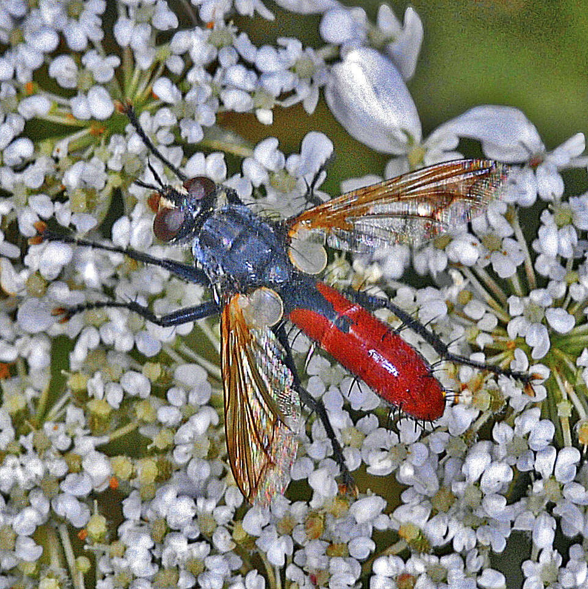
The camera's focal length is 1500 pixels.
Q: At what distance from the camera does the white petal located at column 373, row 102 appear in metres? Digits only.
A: 0.049
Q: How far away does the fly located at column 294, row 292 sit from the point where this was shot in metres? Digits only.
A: 0.046
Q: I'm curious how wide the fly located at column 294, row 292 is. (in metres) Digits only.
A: 0.013
